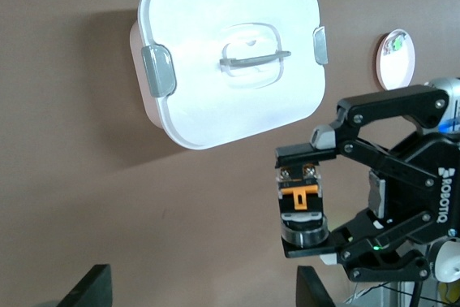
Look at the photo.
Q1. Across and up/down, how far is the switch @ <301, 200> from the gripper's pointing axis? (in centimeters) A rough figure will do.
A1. 7 centimeters to the right / 3 centimeters up

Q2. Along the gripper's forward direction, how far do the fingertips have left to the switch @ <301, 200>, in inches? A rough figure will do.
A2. 3 inches

